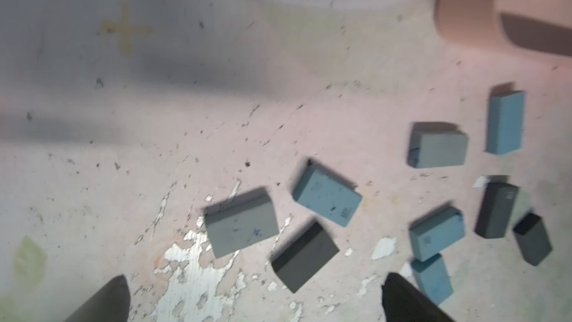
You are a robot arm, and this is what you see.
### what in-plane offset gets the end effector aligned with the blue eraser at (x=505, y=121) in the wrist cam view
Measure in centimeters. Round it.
right by 19, up by 0

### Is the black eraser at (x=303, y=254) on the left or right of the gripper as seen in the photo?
right

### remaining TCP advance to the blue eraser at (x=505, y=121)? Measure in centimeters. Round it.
12

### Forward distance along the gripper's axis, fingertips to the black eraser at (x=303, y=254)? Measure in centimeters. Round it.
6

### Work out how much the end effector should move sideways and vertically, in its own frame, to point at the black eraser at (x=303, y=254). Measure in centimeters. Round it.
right by 3, down by 6

